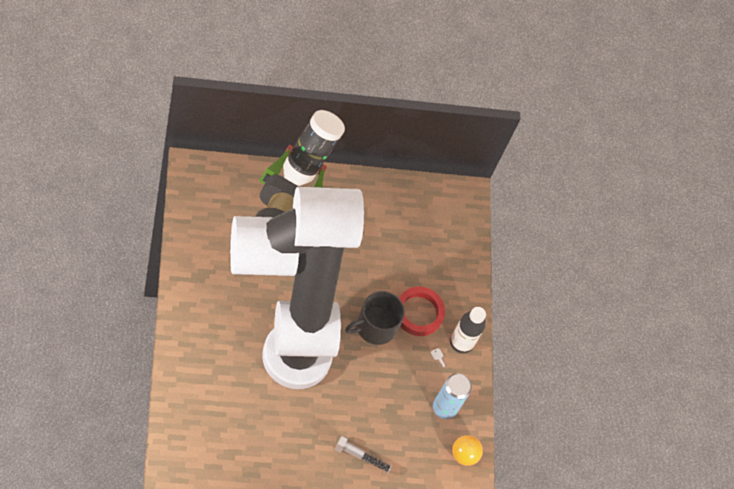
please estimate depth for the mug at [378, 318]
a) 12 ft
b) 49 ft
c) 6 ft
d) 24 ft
a) 12 ft

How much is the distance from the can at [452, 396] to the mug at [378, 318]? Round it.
1 ft

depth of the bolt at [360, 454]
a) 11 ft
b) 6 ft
a) 11 ft

